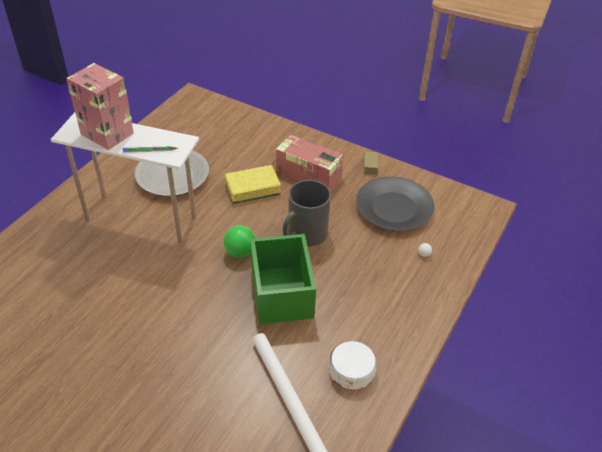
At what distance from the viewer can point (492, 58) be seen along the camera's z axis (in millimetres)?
3362

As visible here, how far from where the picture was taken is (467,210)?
1560 mm

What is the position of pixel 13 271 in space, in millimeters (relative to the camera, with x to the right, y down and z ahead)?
(-583, 93, 1402)

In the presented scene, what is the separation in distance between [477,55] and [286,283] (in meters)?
2.381

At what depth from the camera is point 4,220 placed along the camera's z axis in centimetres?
250.7

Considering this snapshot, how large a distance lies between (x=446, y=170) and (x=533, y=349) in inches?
34.06

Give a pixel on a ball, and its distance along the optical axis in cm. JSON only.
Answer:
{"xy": [238, 241], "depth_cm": 139.7}

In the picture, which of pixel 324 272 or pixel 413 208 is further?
pixel 413 208

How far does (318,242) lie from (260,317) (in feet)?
0.790

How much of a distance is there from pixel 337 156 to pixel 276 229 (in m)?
0.224

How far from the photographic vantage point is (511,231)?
2.531m

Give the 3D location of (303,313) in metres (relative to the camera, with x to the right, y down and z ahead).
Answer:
(0.004, 0.166, 1.319)

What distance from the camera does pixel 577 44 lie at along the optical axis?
11.401 feet

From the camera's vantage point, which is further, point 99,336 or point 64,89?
point 64,89

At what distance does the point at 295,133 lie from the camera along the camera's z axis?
174.5 cm

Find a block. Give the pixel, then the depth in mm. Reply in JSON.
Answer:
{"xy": [371, 163], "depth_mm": 1633}

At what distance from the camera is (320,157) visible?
156.9 cm

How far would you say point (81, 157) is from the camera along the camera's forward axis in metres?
2.766

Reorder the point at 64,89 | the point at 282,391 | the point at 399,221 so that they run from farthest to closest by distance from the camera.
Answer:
the point at 64,89, the point at 399,221, the point at 282,391
